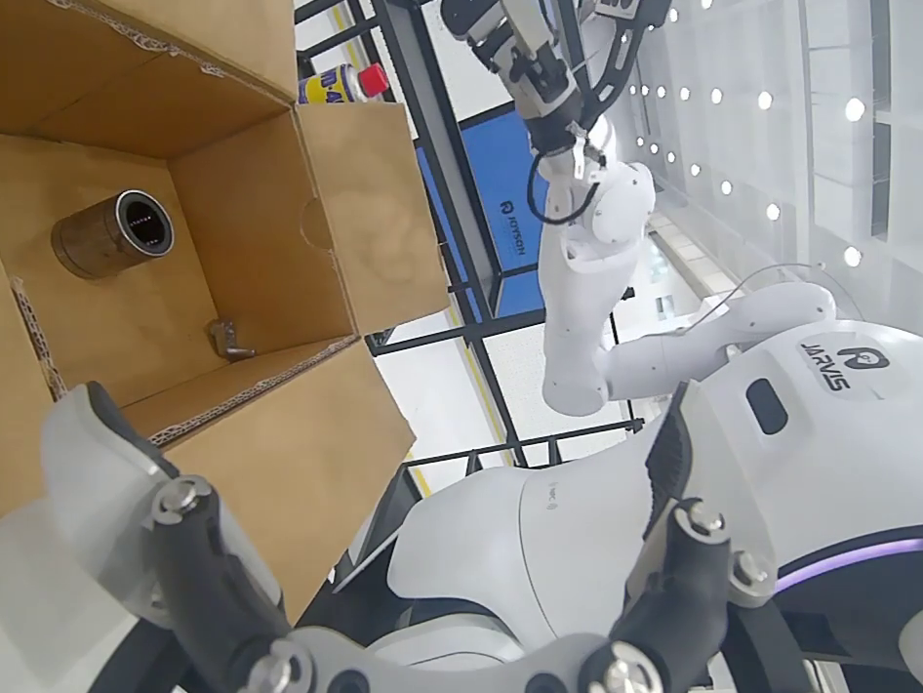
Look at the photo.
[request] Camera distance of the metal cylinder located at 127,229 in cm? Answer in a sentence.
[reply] It's about 32.6 centimeters away.
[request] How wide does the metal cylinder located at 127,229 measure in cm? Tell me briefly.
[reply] Close to 4.8 centimeters.
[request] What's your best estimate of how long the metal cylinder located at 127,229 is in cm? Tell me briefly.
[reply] 8.6 centimeters end to end.
